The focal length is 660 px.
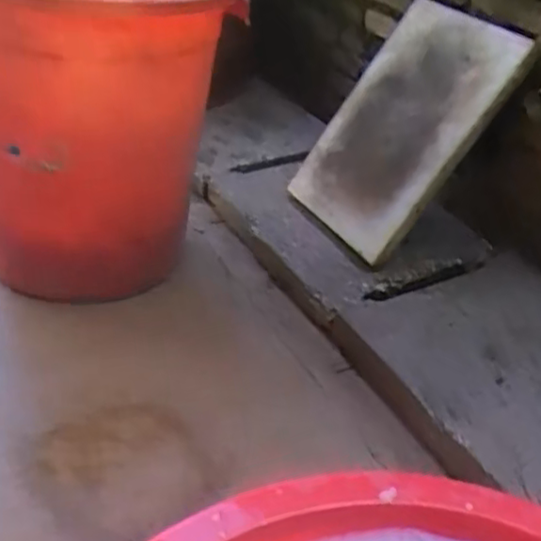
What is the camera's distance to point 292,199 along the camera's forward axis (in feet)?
4.344

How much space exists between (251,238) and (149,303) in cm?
29.8

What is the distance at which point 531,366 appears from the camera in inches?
38.10

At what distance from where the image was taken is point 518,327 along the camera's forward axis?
40.62 inches

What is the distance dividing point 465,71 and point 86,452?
2.792 feet

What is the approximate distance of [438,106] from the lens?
45.66 inches

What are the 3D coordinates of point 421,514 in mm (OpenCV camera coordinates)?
(148, 240, 648)

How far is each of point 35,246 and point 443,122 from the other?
864 millimetres

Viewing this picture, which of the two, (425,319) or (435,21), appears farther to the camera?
(435,21)

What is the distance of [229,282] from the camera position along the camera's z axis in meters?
1.205

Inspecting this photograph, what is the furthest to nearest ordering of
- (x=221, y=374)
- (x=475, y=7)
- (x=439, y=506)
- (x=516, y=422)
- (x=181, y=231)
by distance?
(x=181, y=231) > (x=475, y=7) > (x=221, y=374) > (x=516, y=422) > (x=439, y=506)

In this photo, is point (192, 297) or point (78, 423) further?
point (192, 297)

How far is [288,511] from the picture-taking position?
0.620 m

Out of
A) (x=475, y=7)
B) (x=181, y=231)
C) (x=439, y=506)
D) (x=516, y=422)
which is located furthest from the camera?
(x=181, y=231)

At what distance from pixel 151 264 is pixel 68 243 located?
0.178 m

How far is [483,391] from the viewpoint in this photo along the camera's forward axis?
0.916 meters

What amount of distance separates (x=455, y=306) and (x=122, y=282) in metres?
0.745

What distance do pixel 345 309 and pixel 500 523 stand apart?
495 mm

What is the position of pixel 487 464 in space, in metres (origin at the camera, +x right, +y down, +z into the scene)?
(0.281, 0.251, 0.849)

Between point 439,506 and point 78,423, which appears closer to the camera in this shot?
point 439,506

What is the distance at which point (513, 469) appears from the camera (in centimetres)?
83.7

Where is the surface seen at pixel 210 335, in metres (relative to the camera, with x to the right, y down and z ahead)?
(-0.094, 0.101, 1.032)

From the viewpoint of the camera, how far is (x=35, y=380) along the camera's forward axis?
3.124ft
